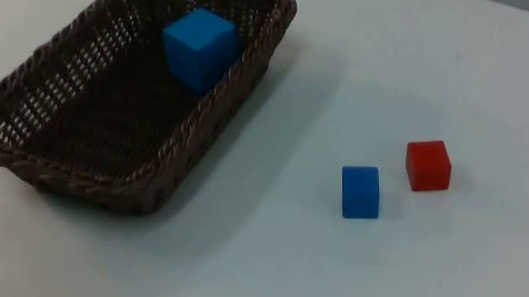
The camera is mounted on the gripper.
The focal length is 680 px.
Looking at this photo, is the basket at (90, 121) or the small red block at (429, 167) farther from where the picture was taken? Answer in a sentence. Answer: Between the basket at (90, 121) and the small red block at (429, 167), the object deeper in the scene is the basket.
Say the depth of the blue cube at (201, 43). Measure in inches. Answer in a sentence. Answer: In this image, the depth of the blue cube at (201, 43) is roughly 23.8 in.
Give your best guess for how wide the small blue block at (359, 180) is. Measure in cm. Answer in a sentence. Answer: To grasp the small blue block at (359, 180), the gripper must open about 2.8 cm.
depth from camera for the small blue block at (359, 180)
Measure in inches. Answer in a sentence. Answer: From the lens, the small blue block at (359, 180) is about 20.8 in away.
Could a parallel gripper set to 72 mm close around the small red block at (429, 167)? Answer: Yes
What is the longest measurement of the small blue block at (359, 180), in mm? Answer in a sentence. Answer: The span of the small blue block at (359, 180) along its longest direction is 40 mm.
